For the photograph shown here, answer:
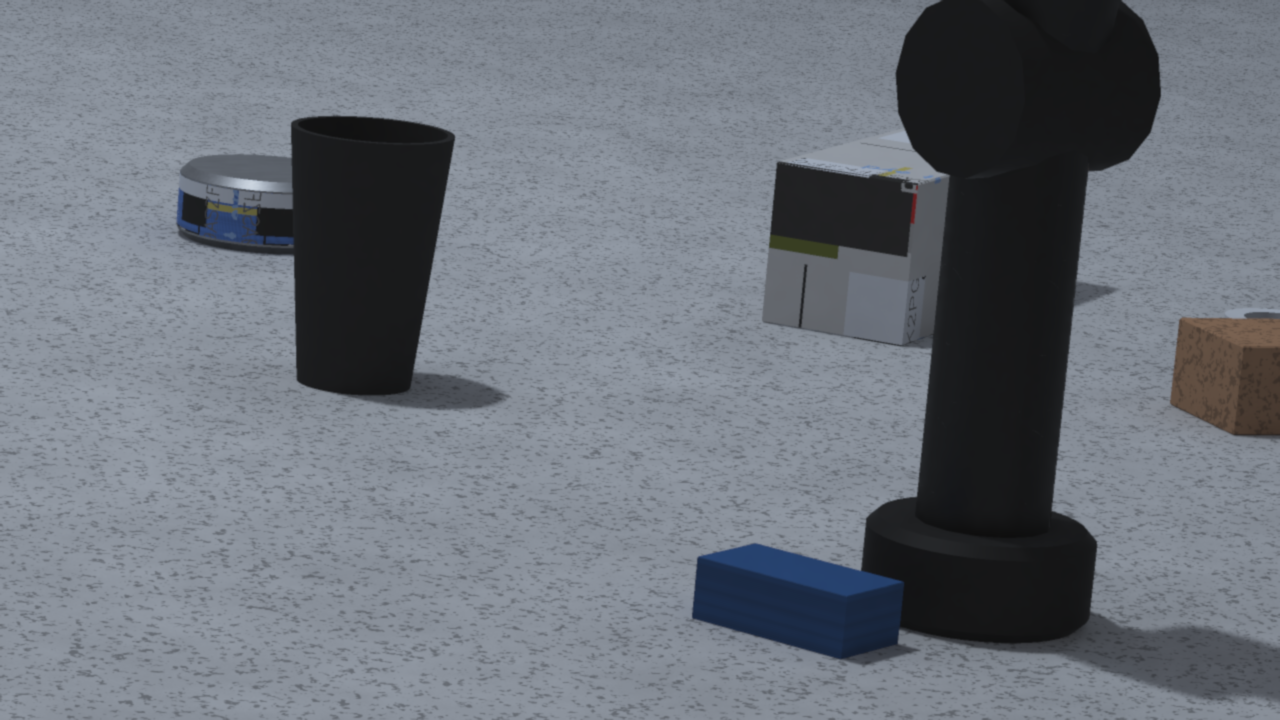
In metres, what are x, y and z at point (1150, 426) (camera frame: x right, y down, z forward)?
(0.222, 0.029, 2.099)

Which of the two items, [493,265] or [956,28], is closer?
[956,28]

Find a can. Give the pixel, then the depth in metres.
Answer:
[238,202], 2.307 metres

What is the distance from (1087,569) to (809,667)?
127 millimetres

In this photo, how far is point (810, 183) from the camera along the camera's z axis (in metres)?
2.234

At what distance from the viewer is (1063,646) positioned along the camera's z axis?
170.9 centimetres

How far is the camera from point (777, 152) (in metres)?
2.764

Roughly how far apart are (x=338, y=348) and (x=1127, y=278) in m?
0.582

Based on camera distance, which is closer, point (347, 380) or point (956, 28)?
point (956, 28)

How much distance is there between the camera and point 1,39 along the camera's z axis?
115.45 inches

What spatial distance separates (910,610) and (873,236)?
537mm

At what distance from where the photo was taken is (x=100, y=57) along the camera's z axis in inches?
113.99

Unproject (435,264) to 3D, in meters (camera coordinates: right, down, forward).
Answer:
(-0.099, -0.046, 2.327)

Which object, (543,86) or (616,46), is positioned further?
(616,46)

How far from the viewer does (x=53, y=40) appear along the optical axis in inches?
116.04

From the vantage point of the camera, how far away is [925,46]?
5.553 ft

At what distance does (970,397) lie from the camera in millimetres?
1704

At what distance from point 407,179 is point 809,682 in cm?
43.6
